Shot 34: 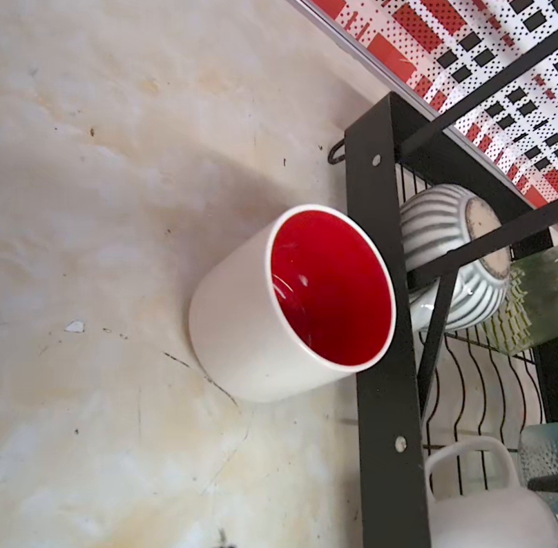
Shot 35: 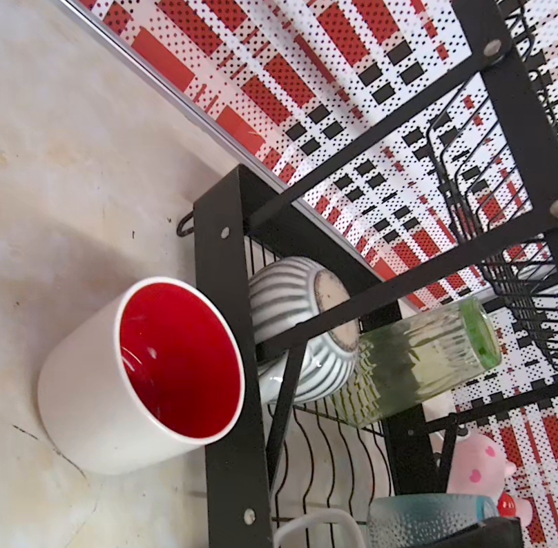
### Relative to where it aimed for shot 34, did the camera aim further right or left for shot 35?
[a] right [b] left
[a]

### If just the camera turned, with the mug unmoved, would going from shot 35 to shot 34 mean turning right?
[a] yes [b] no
[b]

